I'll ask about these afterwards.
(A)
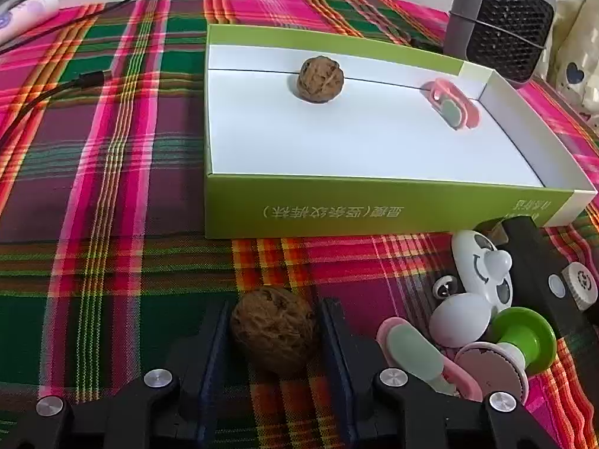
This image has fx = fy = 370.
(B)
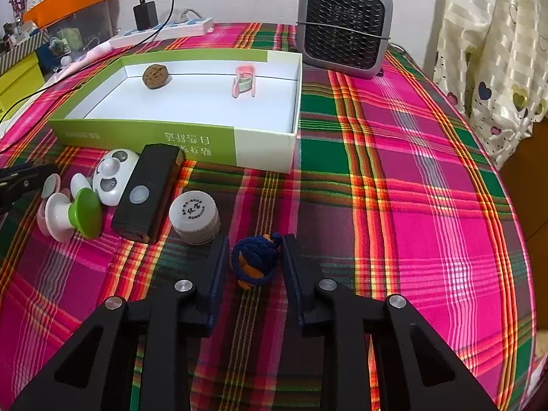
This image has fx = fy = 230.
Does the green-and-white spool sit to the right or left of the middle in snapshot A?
right
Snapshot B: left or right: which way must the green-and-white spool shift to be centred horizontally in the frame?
right
